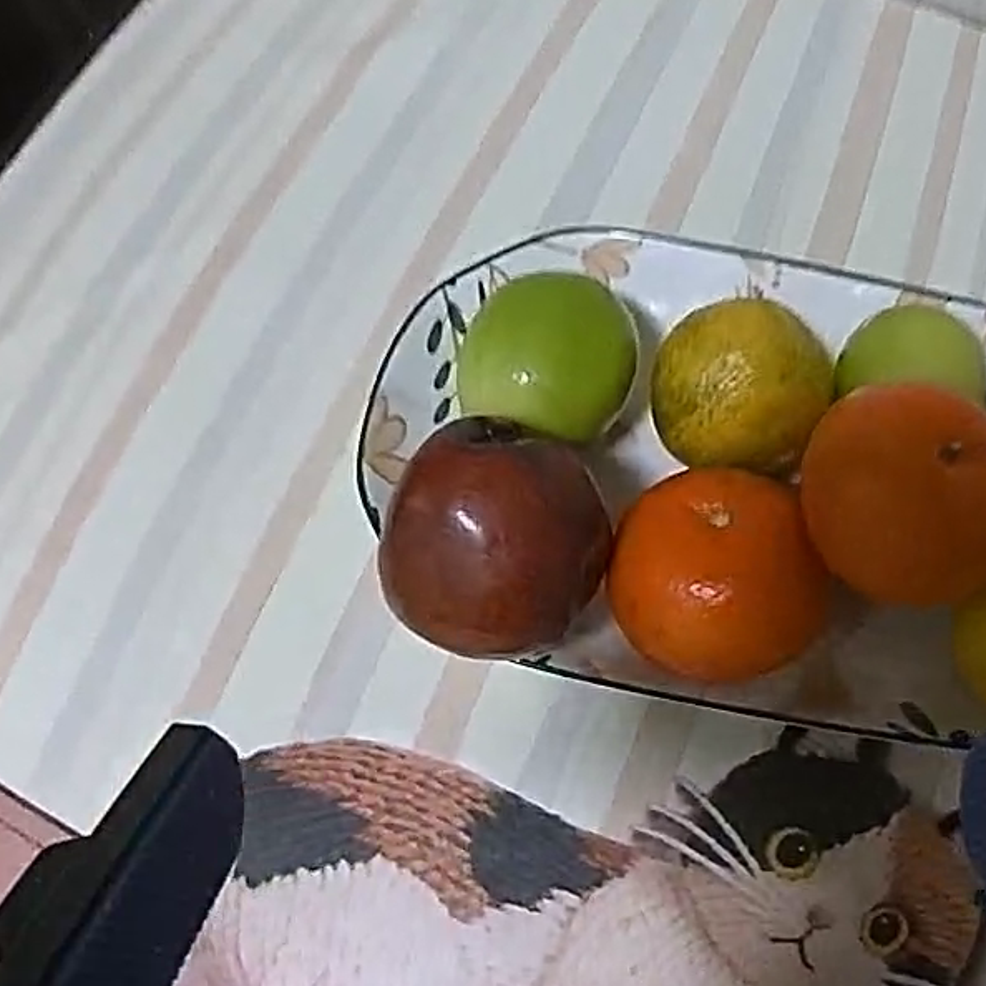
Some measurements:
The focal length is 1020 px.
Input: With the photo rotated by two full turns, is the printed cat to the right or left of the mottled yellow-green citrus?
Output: left
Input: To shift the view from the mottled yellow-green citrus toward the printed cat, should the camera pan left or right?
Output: left
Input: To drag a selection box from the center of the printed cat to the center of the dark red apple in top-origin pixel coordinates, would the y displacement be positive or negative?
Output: negative
